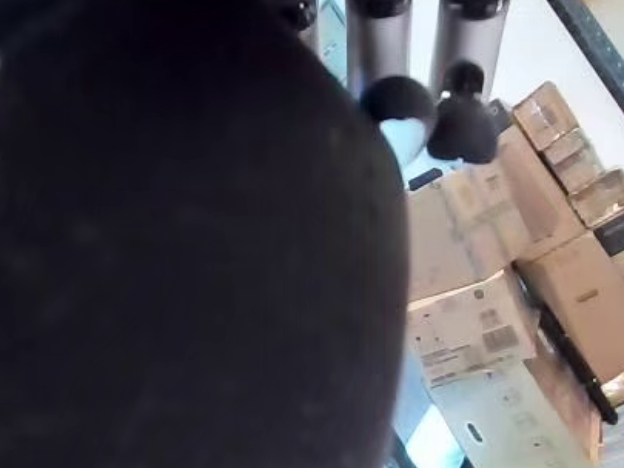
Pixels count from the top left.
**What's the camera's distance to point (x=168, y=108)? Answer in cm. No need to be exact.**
Maybe 5 cm.

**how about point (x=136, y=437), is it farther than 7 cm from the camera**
no

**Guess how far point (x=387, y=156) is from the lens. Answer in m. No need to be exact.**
It's roughly 0.08 m from the lens.

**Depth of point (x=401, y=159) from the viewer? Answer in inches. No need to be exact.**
About 4 in.

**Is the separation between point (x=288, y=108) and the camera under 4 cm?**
no

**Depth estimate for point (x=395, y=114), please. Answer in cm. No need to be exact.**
About 9 cm from the camera.

